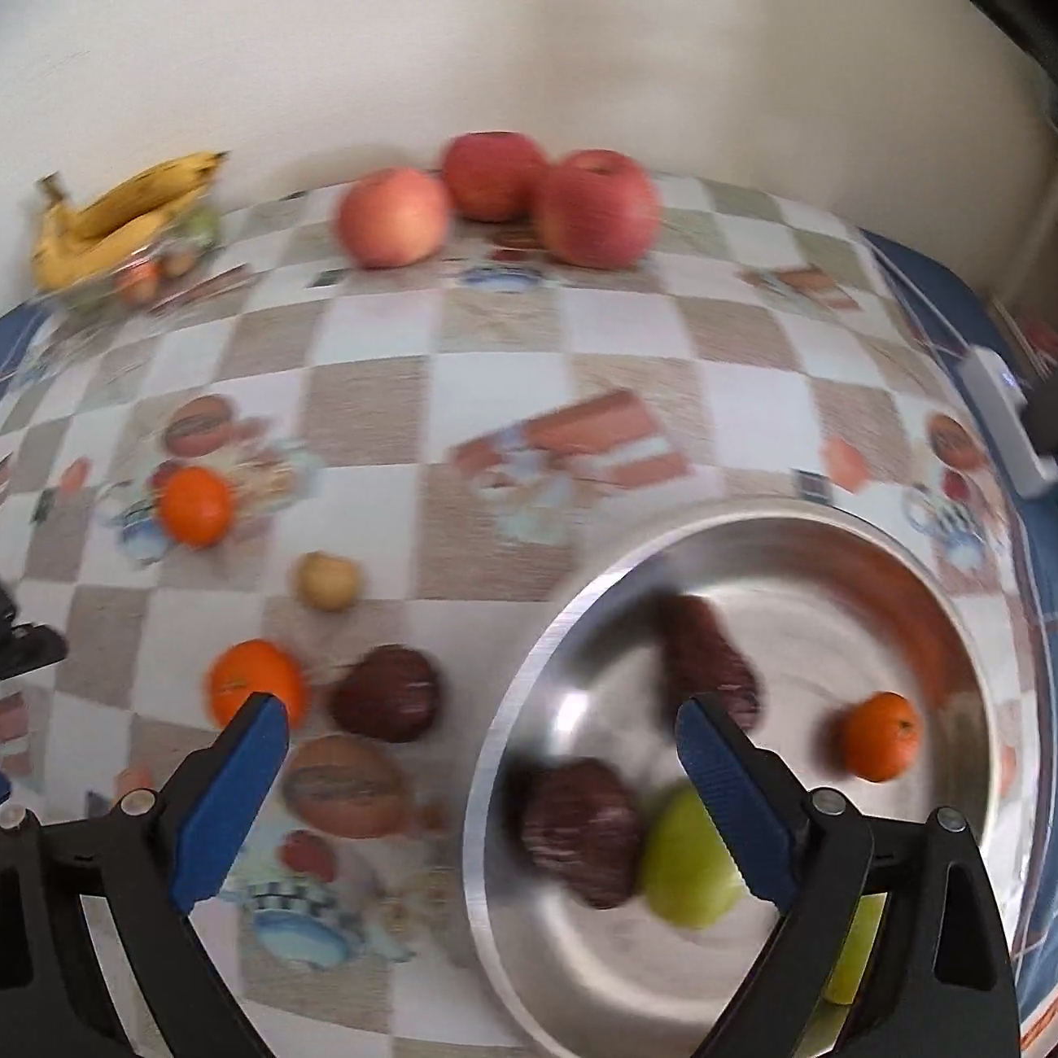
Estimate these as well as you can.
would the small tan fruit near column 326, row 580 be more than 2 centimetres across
Yes.

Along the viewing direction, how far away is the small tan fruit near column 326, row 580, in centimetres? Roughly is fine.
Approximately 19 centimetres.

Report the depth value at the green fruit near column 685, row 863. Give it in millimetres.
Approximately 127 millimetres.

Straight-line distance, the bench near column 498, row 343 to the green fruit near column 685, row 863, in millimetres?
Approximately 245 millimetres.

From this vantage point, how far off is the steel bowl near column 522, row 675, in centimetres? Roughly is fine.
Approximately 16 centimetres.

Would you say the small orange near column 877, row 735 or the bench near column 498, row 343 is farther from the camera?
The bench.

